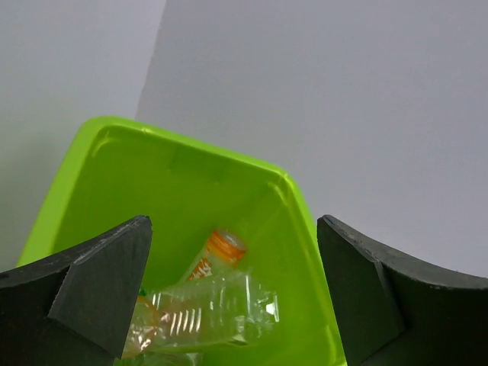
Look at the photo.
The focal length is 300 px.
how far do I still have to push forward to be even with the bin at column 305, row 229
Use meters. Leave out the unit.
0.116
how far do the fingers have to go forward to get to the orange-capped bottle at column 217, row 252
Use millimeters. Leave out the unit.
128
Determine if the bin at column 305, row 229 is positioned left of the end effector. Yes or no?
No.
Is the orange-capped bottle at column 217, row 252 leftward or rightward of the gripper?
left
